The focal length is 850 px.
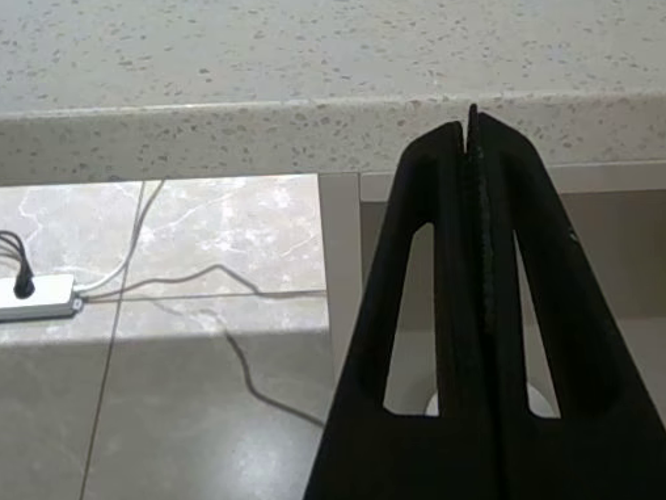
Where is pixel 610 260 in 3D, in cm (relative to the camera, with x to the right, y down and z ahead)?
(25.5, 0.9, 76.4)

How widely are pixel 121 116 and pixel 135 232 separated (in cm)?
115.0

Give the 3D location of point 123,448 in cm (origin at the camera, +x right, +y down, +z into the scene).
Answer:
(-28.6, 26.9, 121.7)

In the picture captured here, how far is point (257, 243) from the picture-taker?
1.434 meters

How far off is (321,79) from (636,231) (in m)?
0.535

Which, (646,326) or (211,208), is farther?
(211,208)

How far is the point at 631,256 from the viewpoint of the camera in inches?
30.20

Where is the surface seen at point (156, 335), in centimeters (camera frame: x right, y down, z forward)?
(-26.7, 12.6, 133.3)

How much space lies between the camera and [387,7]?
383 mm

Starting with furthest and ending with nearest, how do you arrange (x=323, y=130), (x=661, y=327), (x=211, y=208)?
1. (x=211, y=208)
2. (x=661, y=327)
3. (x=323, y=130)

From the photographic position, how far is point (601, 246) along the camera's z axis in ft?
2.552

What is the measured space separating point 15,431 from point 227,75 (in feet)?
3.387

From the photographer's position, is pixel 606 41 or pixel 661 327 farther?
pixel 661 327

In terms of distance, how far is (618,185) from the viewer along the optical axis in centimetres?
36.4

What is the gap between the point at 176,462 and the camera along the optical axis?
1.201m

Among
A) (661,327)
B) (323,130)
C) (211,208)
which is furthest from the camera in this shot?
(211,208)

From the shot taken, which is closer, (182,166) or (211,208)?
(182,166)

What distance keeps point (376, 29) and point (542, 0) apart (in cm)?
8.1

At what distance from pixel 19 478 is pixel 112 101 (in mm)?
991

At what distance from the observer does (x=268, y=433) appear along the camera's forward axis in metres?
1.217

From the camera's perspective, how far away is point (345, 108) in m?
0.333

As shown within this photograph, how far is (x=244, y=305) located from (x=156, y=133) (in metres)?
1.030

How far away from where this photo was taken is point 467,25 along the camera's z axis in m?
0.369
